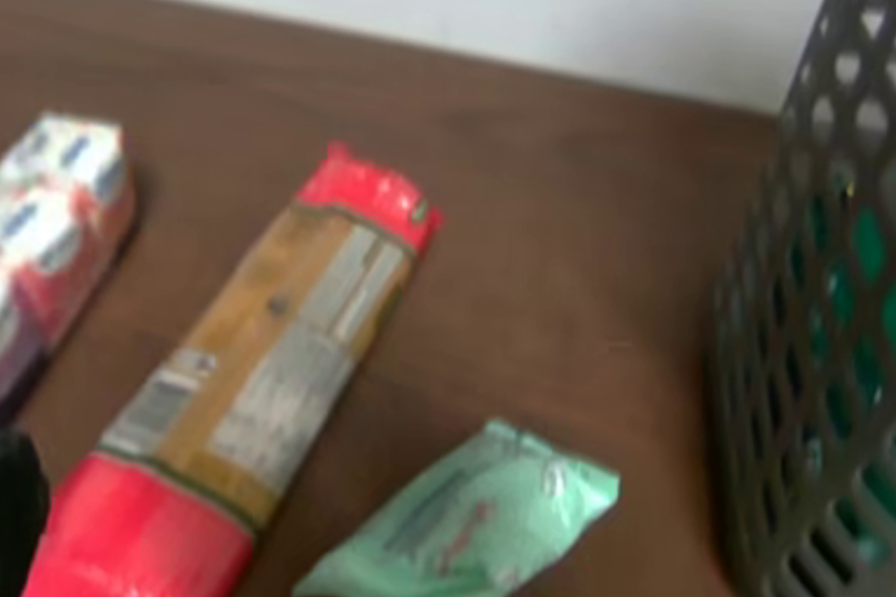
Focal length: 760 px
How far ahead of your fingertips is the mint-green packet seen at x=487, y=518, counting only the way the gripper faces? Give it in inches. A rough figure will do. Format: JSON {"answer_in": 6}
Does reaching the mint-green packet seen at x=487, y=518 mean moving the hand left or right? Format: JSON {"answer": "right"}
